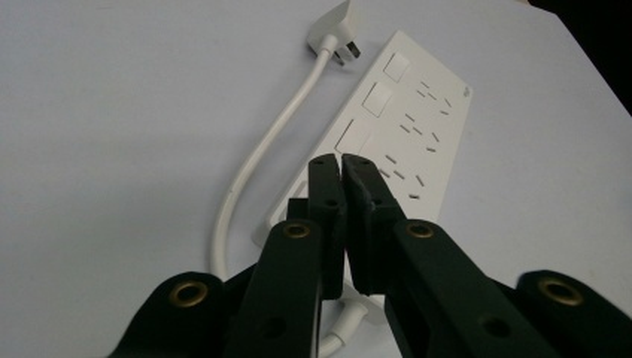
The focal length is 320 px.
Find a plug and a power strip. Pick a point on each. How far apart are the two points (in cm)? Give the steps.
Plug: at (333, 33), depth ≈ 22.8 cm
Power strip: at (398, 123), depth ≈ 21.9 cm
Difference across the image ≈ 7.8 cm
Depth difference = 22.8 − 21.9 = 0.9 cm
Straight-line distance = √(difference across the image² + depth difference²) = √(7.8² + 0.9²) = 7.9 cm
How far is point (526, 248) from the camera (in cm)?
25.7
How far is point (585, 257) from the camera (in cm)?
28.4
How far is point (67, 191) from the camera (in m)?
0.144
